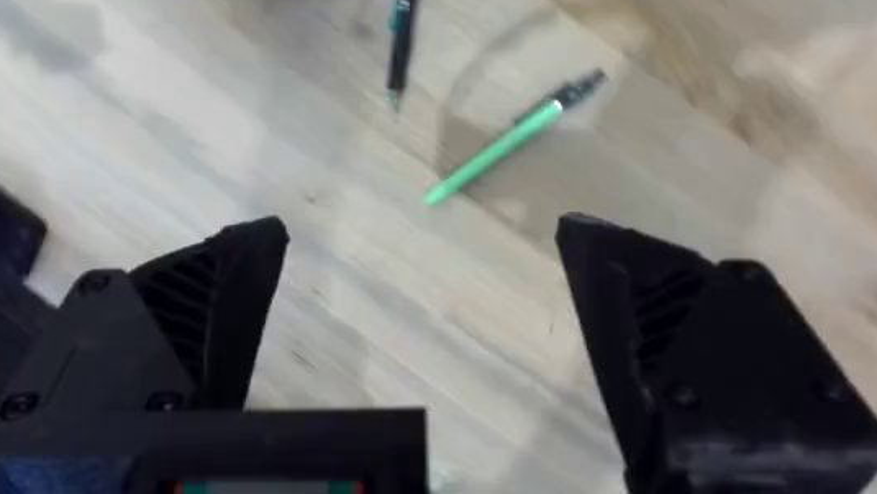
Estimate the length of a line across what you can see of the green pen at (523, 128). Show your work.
Actual span ≈ 14.4 cm
Endpoints: (425, 200), (602, 72)
Apparent span = sqrt((602 - 425)^2 + (200 - 72)^2) = 218 px
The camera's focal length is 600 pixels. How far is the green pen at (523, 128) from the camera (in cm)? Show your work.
Depth = focal length * actual span / apparent span = 600 * 14.4 / 218 = 39.6 cm
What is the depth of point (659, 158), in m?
0.38
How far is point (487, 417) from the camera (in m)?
0.47
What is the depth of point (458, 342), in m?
0.46
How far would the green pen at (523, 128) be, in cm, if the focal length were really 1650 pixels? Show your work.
Depth = focal length * actual span / apparent span = 1650 * 14.4 / 218 = 109.0 cm
